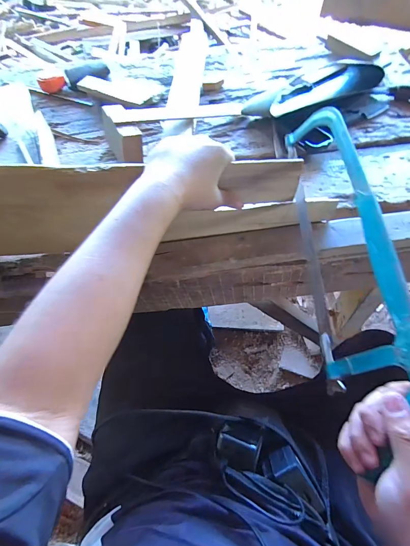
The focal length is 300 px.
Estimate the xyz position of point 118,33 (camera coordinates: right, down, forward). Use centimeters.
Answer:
(-44.9, -124.8, 155.3)

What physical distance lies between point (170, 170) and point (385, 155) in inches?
17.24

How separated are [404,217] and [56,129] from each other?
68.7cm

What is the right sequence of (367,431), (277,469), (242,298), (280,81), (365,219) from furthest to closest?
(280,81), (242,298), (277,469), (365,219), (367,431)

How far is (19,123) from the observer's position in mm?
616

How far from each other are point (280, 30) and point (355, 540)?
2.862 meters

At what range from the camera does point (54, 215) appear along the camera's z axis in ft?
1.346

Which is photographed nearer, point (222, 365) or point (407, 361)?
point (407, 361)

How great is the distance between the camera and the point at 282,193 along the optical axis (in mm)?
411

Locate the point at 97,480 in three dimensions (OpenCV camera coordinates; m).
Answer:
(-0.147, 0.285, 0.409)

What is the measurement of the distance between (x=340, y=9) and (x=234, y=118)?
1247mm

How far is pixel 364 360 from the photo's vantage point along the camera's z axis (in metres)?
0.289

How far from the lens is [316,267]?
0.363m

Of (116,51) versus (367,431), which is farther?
(116,51)

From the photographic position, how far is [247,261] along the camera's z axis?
453mm

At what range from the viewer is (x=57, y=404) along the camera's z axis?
215 mm

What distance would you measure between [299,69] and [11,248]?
0.699 m

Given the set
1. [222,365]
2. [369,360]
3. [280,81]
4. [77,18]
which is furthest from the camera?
[77,18]

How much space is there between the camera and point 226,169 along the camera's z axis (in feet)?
1.224

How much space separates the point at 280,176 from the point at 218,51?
1.888ft

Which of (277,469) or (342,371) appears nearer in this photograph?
(342,371)

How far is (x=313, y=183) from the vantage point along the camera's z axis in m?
0.516

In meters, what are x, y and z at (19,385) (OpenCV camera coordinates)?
(-0.126, 0.077, 0.203)
